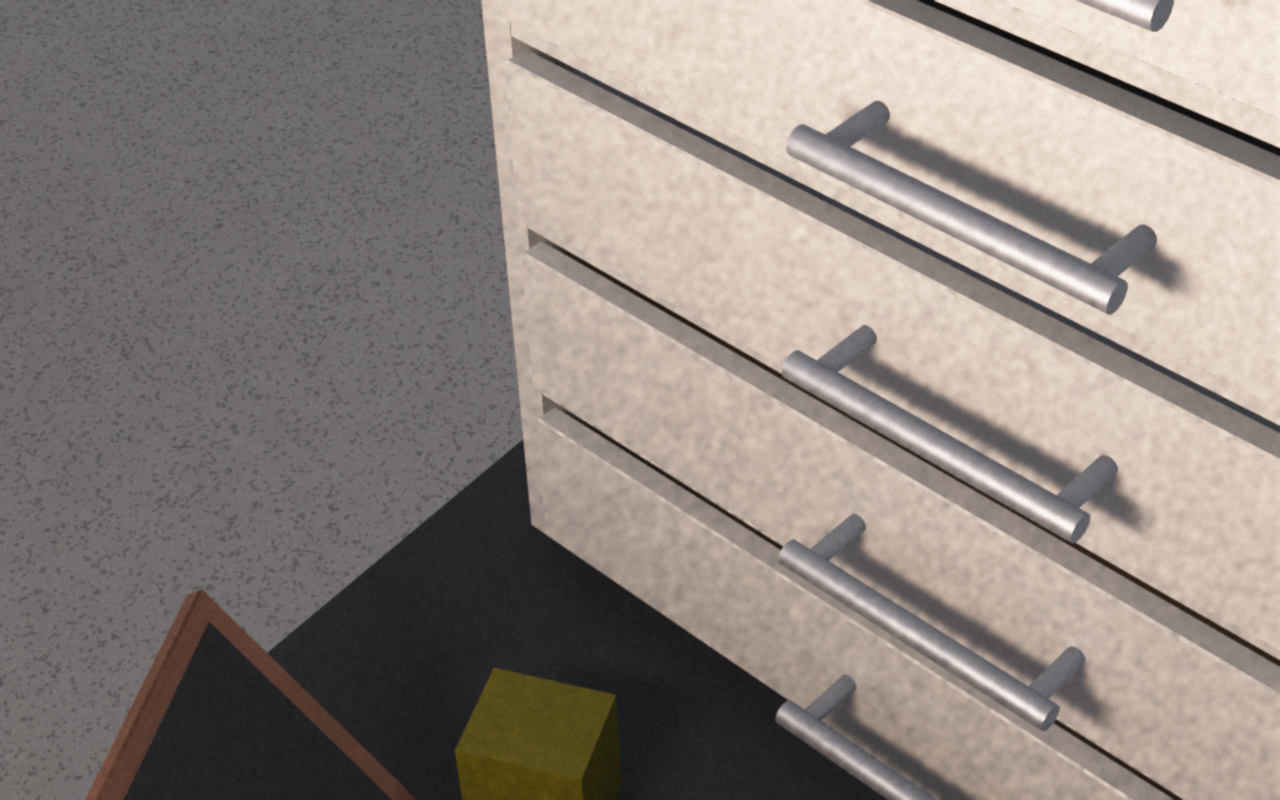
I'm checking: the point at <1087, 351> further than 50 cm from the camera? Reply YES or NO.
YES.
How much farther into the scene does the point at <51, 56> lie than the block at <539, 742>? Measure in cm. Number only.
214.1
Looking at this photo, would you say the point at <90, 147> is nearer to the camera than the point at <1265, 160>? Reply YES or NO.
NO.
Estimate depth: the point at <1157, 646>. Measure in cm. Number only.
70.8
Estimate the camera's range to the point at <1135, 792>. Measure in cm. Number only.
76.7
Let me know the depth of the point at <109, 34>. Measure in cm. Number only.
301.5
